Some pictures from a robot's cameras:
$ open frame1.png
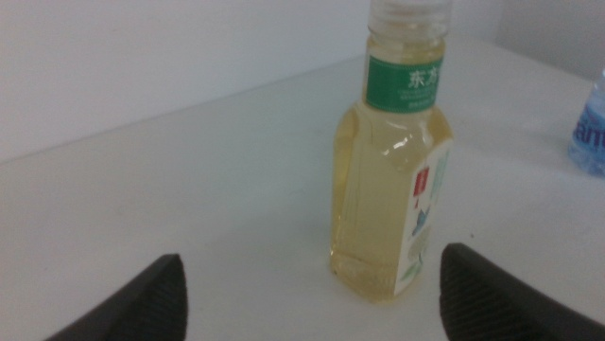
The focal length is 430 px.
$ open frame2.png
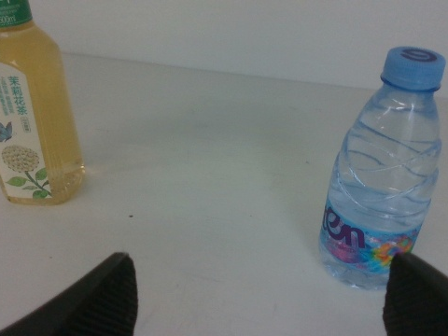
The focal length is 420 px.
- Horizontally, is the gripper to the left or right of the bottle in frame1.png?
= left
